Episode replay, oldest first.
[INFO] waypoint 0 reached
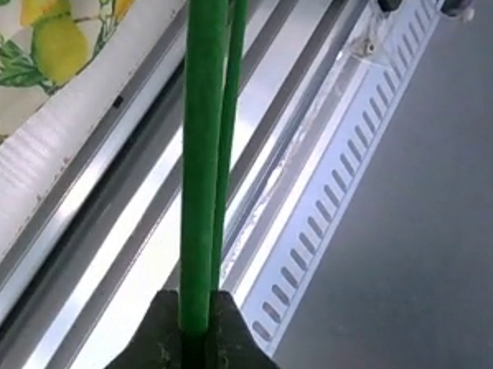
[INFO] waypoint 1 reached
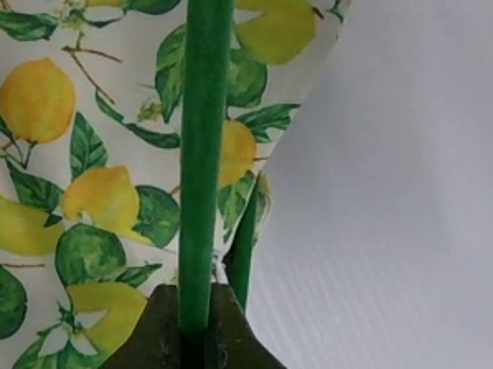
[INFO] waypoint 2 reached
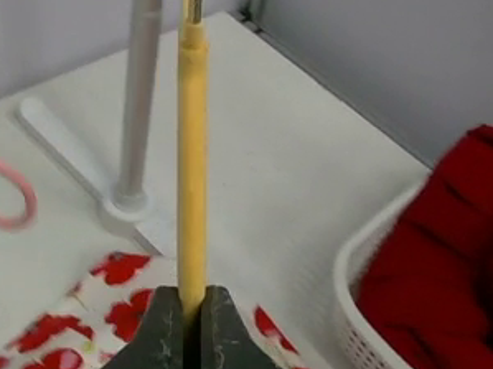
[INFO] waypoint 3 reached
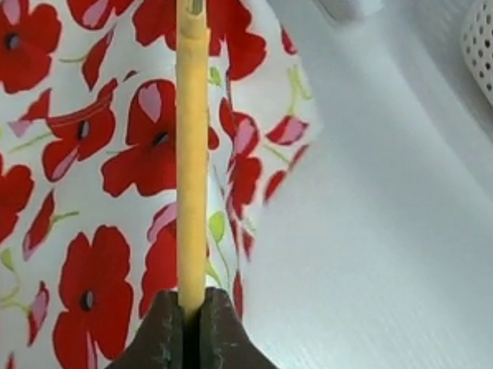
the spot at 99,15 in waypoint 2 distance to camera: 77.9 cm
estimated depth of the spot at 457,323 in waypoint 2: 61.6 cm
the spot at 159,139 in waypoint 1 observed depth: 18.3 cm
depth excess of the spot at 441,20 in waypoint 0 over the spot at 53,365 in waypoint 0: 22.0 cm
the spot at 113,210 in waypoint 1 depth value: 17.4 cm
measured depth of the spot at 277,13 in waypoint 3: 49.0 cm
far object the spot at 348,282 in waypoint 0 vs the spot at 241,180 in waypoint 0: the spot at 348,282 in waypoint 0
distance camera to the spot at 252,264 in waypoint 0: 32.4 cm
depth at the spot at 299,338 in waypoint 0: 35.7 cm
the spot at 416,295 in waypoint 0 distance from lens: 45.5 cm
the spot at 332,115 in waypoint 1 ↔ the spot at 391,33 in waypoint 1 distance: 5.0 cm
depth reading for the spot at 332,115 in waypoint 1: 23.9 cm
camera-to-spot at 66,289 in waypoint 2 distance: 58.9 cm
